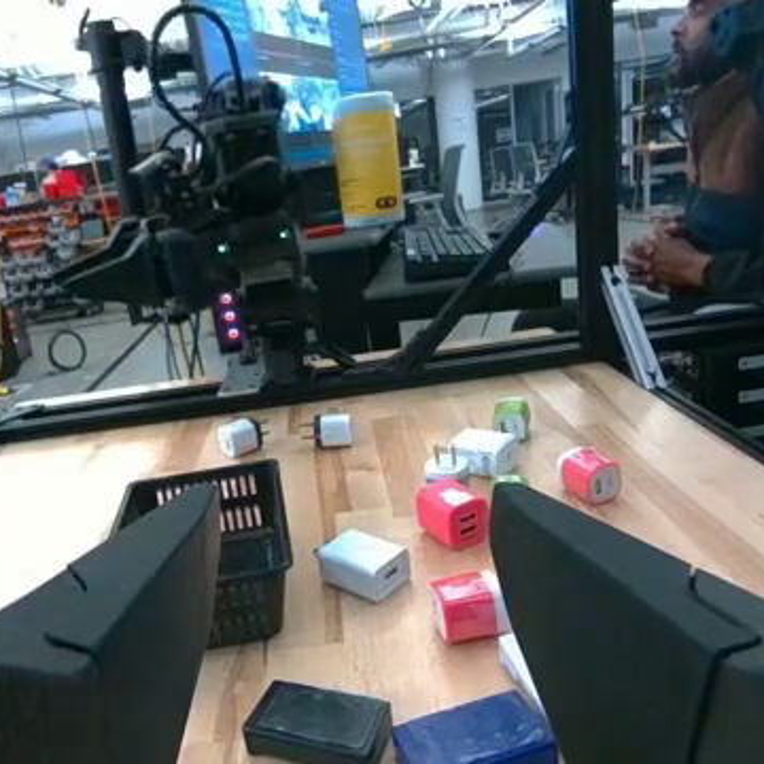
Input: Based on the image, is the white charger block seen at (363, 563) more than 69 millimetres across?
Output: no
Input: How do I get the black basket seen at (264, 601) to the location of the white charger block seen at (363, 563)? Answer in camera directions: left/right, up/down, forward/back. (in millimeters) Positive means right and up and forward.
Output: +60, +15, +26
